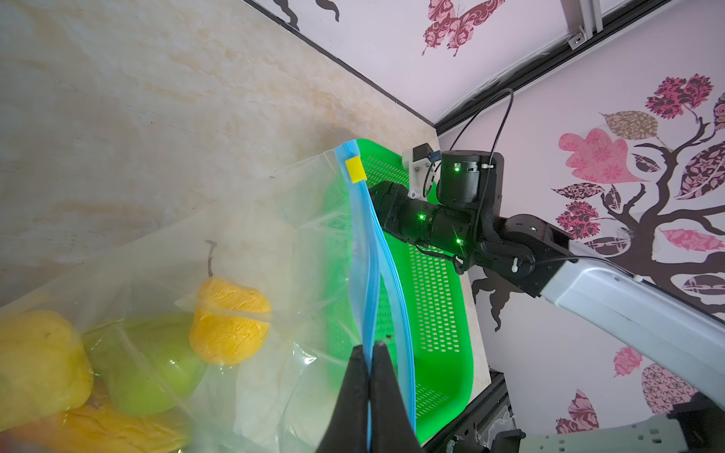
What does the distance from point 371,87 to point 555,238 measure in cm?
51.0

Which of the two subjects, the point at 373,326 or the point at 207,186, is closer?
the point at 373,326

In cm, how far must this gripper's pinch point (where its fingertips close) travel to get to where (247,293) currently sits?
15.3

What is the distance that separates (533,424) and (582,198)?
0.54m

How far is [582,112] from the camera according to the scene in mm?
620

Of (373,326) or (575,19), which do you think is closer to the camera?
(373,326)

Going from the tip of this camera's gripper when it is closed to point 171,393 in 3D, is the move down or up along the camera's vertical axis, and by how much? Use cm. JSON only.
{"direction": "down", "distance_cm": 7.3}

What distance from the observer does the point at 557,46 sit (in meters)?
0.65

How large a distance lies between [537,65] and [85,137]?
0.91 meters

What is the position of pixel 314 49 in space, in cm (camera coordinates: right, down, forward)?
(-10.5, -31.5, 51.3)

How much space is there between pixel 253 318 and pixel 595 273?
31.5 cm

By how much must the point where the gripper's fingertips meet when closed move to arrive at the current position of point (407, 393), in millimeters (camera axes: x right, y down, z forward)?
(18, 20, 14)

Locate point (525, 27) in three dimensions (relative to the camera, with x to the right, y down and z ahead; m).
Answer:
(0.384, -0.425, 0.611)

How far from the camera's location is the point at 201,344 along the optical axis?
189 mm

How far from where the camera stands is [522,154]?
703 millimetres

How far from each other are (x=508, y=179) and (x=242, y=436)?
0.77 m

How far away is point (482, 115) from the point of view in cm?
79.4

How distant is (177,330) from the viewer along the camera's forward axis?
0.20 meters

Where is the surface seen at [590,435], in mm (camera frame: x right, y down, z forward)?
(289, 266, 325)

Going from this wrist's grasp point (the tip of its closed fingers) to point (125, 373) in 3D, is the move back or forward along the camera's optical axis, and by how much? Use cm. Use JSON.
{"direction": "forward", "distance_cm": 8.4}

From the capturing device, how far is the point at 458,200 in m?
0.30

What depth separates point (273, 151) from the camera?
0.38 m

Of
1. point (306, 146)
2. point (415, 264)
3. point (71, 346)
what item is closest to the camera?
point (71, 346)

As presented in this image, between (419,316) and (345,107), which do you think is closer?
(419,316)

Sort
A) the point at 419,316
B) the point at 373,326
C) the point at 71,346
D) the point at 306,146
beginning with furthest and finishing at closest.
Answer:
the point at 419,316
the point at 306,146
the point at 71,346
the point at 373,326

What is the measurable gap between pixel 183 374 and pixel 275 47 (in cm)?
45.8

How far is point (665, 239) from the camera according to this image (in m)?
0.51
